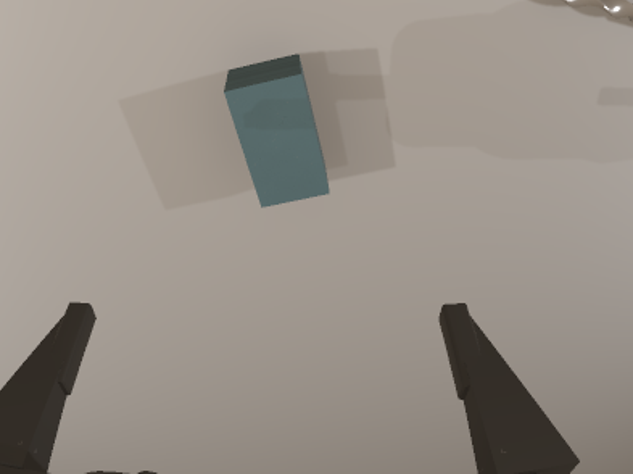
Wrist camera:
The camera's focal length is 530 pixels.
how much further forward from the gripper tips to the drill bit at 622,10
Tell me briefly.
Roughly 134 millimeters ahead of the tips.
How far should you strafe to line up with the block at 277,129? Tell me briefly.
Estimate: 1 millimeter to the right.
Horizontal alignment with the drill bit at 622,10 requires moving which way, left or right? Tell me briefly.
right
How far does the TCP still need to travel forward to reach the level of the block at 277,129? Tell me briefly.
Approximately 110 millimeters.
